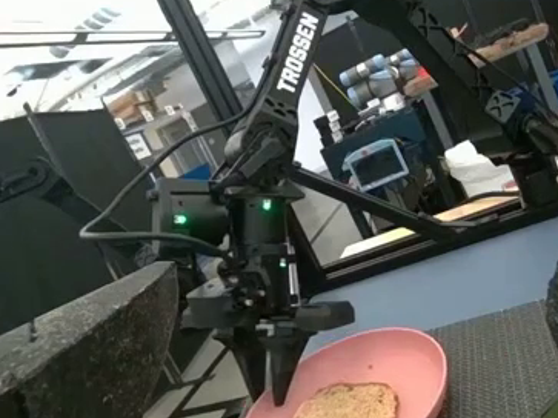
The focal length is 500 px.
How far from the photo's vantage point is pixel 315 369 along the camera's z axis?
50.5 cm

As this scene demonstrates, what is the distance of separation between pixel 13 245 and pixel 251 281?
7.511 ft

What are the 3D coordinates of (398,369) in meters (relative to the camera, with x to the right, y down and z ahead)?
(0.111, 0.147, 0.451)

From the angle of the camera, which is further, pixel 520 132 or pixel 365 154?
pixel 365 154

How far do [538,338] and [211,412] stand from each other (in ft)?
7.42

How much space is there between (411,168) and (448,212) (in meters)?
1.97

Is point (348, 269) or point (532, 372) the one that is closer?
point (532, 372)

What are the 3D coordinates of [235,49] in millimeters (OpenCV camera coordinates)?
(-386, -1461, 4531)

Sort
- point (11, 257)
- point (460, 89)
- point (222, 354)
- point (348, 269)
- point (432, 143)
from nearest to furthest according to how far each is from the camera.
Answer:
point (460, 89)
point (348, 269)
point (11, 257)
point (432, 143)
point (222, 354)

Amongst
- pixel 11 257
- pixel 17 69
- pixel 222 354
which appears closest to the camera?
pixel 11 257

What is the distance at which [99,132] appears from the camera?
10.566ft

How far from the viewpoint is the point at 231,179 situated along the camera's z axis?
0.47m

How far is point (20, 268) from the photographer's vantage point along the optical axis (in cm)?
238.8

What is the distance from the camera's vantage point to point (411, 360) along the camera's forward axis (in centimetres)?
44.8

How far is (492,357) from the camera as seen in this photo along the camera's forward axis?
419mm

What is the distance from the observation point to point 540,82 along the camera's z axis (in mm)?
2510

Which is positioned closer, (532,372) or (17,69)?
(532,372)

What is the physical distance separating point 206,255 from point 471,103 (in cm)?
37.7

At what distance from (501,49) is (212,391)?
2.34m

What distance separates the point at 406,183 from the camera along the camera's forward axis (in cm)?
271.5

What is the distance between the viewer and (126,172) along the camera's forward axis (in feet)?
10.87

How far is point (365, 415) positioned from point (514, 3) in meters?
4.17

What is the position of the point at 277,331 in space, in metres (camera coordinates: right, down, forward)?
(0.000, 0.111, 0.454)
